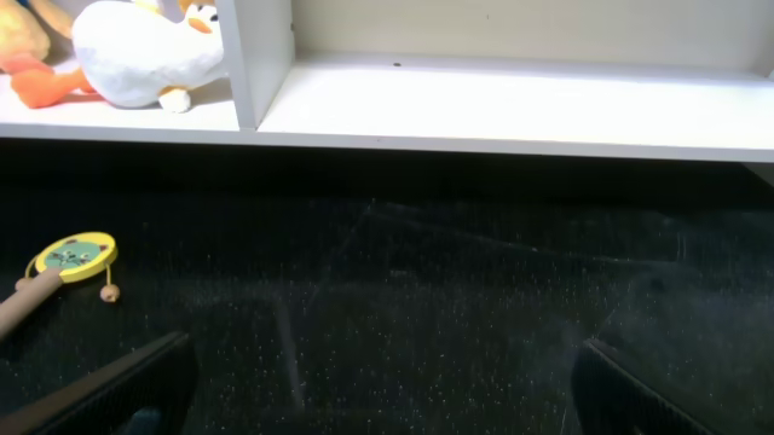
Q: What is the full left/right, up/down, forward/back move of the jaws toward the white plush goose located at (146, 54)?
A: 17.5 centimeters to the left / 4.5 centimeters up / 22.8 centimeters forward.
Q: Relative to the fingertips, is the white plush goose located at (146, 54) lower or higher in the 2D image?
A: Higher.
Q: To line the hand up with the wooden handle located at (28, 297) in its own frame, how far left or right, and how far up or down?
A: 23.7 centimeters to the left / 9.3 centimeters down.
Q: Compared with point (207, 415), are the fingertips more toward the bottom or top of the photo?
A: Top.
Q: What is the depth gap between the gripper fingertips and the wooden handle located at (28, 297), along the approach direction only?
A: 12.6 centimeters.
